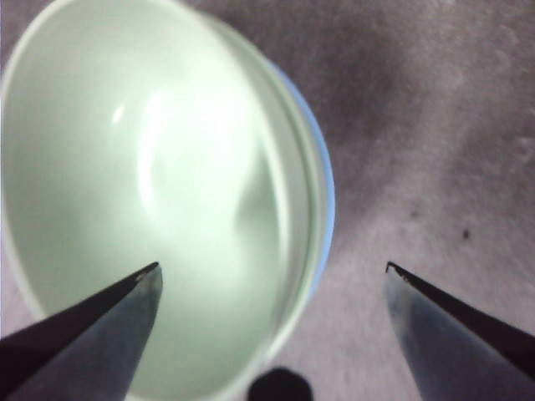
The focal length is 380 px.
- Up-down offset from the TCP line to the pale green bowl at pixel (159,144), per the wrist camera (millimetres)? No need to be exact. Format: JSON Count up as positive.
- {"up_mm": 28}
- Is the pale green bowl at pixel (159,144) positioned to the left or right of the gripper in this frame? Format: JSON
- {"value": "left"}
- Tell me whether the jaws would still fall short of the pale green bowl at pixel (159,144) once pushed 59 millimeters along their axis. Format: JSON
- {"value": true}
